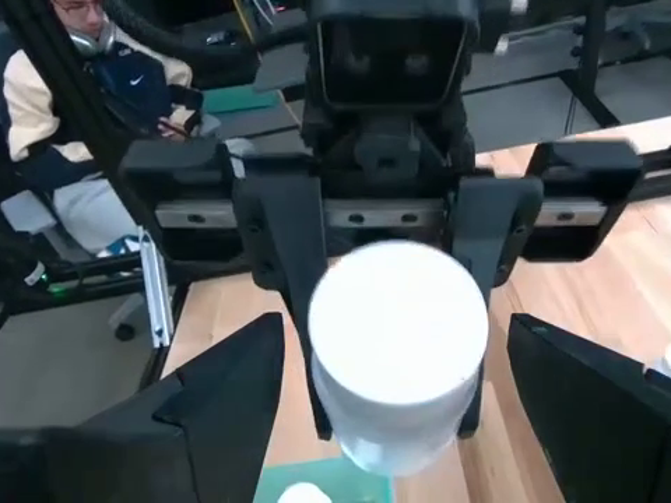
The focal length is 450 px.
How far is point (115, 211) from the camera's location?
133.9cm

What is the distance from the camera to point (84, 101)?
477mm

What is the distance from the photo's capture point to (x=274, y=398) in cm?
9.7

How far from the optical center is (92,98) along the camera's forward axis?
1.572ft

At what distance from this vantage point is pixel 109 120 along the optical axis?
1.620ft

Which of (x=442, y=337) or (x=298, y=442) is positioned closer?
(x=442, y=337)

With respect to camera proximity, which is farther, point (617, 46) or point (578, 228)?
point (617, 46)

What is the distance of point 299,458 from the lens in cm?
41.6

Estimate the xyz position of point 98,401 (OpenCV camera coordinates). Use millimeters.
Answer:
(-851, 541, 1663)

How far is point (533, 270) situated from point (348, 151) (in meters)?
0.422

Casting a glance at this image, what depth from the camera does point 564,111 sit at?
2.328 meters

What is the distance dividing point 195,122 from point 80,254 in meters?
0.594

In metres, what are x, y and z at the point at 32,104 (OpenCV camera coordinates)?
(-0.891, -0.435, 1.371)

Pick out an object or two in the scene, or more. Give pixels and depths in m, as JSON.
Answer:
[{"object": "seated person", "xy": [140, 87], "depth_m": 1.508}]

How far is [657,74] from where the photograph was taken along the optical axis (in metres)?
2.405

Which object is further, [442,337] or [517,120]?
[517,120]

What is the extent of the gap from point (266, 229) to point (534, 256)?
0.114 m

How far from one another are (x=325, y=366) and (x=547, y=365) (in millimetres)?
43
